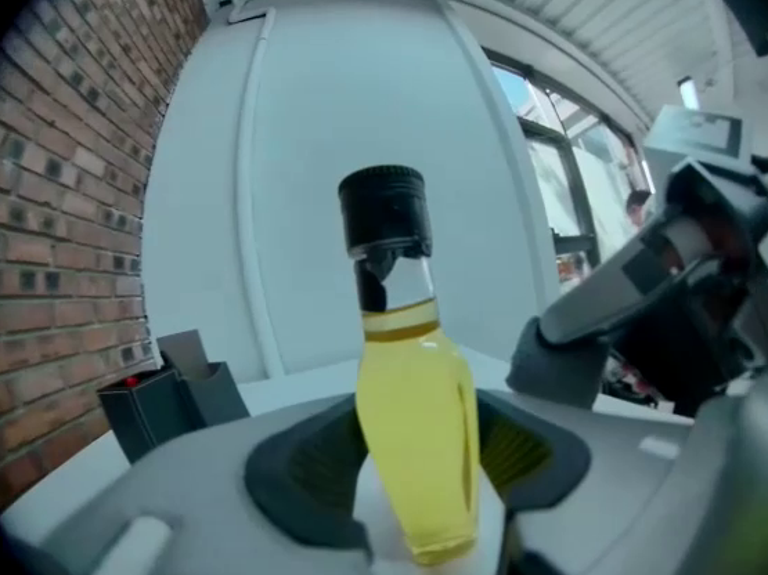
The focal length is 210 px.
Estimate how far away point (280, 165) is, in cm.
46.6
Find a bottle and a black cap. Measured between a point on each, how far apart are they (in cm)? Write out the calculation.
Bottle: at (415, 394), depth ≈ 7.0 cm
Black cap: at (381, 198), depth ≈ 6.8 cm
Offset across the image ≈ 7.0 cm
Depth offset = 7.0 - 6.8 = 0.2 cm
Distance = √(offset across the image² + depth offset²) = √(7.0² + 0.2²) = 7.0 cm
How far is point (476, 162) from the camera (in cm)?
61.6
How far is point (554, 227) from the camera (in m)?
1.092
